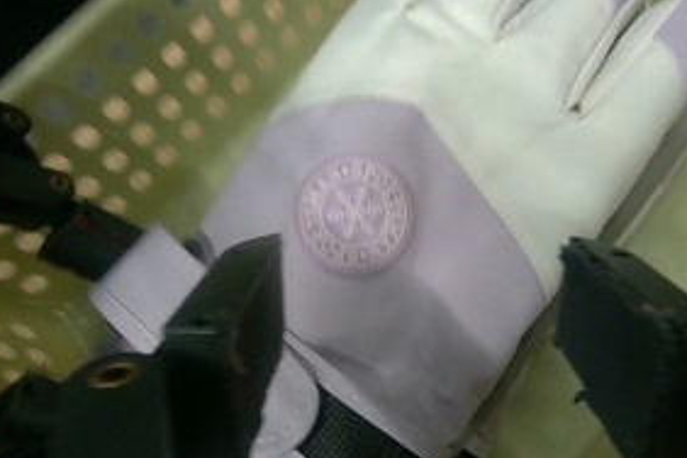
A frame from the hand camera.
(1) I want to know how far the glove near (403, 218) is from the camera. I need it in cm. Leave out the unit.
Solution: 11.4
(2) How wide is the round badge near (352, 218), for grasping purposes? I need it in cm. Leave out the unit.
Solution: 2.5
(3) Compute the norm of the vector from the round badge near (352, 218) to the glove near (403, 218). I need it in cm. Leave out the unit.
Solution: 1.1
